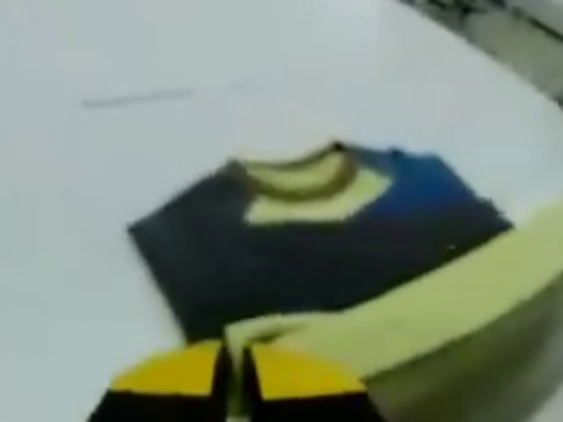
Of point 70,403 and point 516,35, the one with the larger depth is point 516,35.
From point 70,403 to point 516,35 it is 438.1cm.
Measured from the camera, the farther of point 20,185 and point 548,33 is point 548,33.
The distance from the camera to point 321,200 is 41.1cm.
